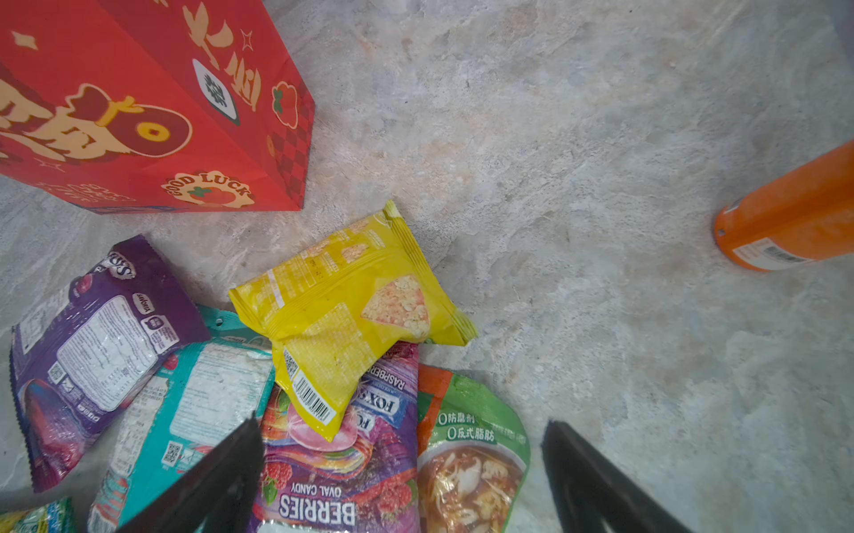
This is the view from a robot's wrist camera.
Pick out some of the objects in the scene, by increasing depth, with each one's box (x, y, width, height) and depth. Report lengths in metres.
- red cardboard box: [0, 0, 314, 213]; 0.147 m
- purple berries candy bag: [248, 342, 171, 191]; 0.178 m
- yellow snack packet: [230, 200, 247, 242]; 0.184 m
- teal snack bag: [417, 365, 113, 168]; 0.192 m
- teal snack bag: [88, 306, 186, 227]; 0.206 m
- dark purple snack packet: [10, 235, 200, 258]; 0.221 m

